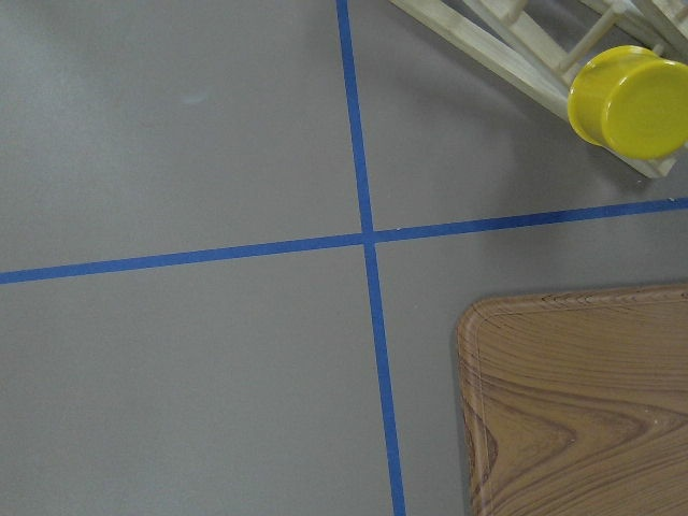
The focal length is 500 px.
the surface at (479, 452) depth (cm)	40.3
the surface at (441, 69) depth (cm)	44.4
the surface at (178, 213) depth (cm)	43.9
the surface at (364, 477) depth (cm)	41.8
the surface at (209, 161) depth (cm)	44.2
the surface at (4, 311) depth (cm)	43.6
